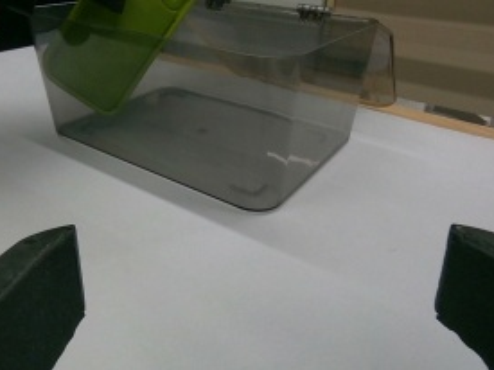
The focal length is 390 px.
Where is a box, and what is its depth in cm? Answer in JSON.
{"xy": [214, 94], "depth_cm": 22.5}
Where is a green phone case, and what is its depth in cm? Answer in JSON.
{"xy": [103, 49], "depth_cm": 25.8}
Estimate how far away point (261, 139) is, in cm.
23.0
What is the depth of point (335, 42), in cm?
23.8
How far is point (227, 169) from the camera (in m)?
0.249
